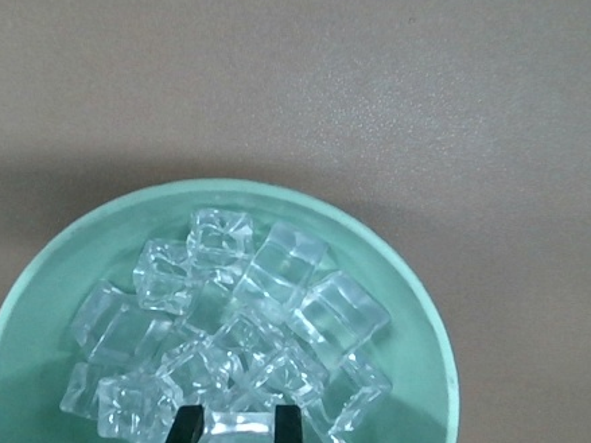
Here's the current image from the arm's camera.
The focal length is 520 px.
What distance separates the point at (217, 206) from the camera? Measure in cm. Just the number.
15.5
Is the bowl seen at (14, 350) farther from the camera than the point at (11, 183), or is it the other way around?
point at (11, 183)
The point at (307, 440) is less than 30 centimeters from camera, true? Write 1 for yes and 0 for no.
1
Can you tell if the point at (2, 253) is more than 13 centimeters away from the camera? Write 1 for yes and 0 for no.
1
